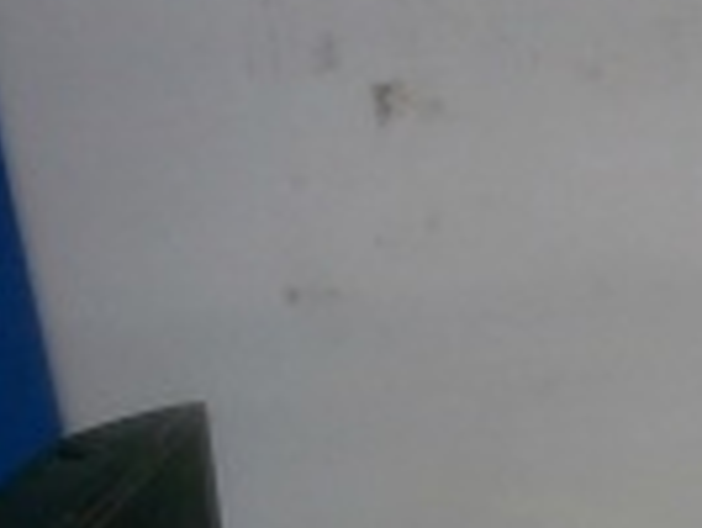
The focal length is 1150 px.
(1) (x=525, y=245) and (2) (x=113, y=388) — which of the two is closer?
(1) (x=525, y=245)

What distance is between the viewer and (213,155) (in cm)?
23.8

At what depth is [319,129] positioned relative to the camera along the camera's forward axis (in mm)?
233

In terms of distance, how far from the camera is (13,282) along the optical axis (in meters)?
0.24

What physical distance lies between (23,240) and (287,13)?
0.07m

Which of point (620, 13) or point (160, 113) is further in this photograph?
point (160, 113)

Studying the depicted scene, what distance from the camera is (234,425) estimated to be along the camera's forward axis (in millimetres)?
244

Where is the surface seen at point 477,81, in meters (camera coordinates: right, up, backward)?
(0.025, 0.035, -0.226)

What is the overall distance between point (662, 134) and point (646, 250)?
0.90 inches

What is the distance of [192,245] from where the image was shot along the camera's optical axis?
0.24 m

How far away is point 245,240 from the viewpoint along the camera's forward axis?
23.9cm

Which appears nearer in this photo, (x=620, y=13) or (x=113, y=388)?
(x=620, y=13)

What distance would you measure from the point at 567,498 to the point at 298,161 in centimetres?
8.7

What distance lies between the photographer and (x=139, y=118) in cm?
24.0

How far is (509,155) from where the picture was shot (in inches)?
8.90

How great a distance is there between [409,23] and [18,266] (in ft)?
0.29

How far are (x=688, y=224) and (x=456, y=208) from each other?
46mm

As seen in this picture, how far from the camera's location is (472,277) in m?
0.23

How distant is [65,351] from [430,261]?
0.08 meters

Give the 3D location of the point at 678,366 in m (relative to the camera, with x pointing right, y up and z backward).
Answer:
(0.065, -0.020, -0.223)

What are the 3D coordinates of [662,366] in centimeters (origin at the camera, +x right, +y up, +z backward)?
(6.2, -2.0, -22.4)
